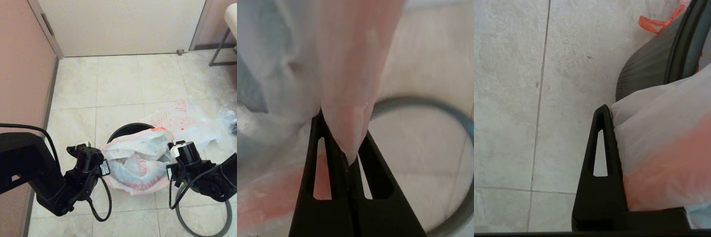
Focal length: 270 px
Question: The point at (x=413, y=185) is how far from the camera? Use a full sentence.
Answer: In this image, the depth of the point at (x=413, y=185) is roughly 17.0 inches.

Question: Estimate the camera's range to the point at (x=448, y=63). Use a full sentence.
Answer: In camera coordinates, the point at (x=448, y=63) has a depth of 15.1 inches.

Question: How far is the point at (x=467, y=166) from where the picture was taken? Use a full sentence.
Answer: The point at (x=467, y=166) has a depth from the camera of 17.3 inches.

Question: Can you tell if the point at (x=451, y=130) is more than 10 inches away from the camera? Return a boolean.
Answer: True

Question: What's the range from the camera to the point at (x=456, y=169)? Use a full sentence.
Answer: The point at (x=456, y=169) is at a depth of 17.2 inches.

